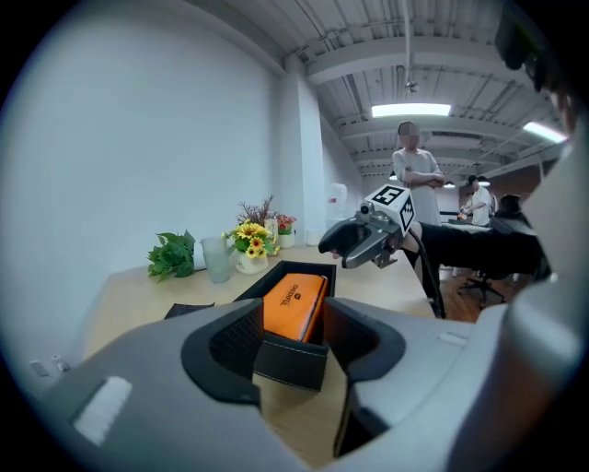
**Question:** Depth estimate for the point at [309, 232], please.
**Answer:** Roughly 0.789 m.

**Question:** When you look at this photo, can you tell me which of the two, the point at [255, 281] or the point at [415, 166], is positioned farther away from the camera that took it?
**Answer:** The point at [415, 166].

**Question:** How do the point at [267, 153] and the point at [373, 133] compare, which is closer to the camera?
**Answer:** The point at [267, 153].

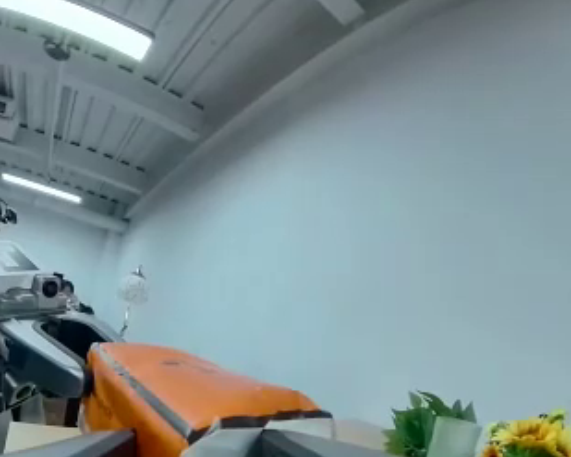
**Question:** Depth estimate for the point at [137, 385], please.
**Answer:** Roughly 0.085 m.

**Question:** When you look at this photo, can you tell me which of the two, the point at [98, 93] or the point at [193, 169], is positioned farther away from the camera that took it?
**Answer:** The point at [193, 169].

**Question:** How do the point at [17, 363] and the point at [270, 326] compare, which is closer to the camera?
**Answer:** The point at [17, 363].

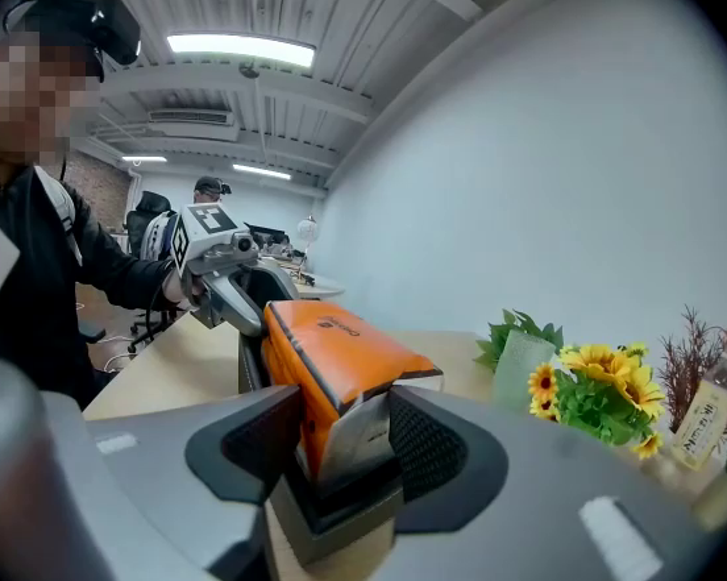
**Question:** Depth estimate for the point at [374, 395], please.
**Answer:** Roughly 0.088 m.

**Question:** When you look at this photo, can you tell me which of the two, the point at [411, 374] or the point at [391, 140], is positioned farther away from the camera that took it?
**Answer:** The point at [391, 140].

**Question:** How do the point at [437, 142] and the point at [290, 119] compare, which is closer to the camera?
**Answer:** The point at [437, 142].

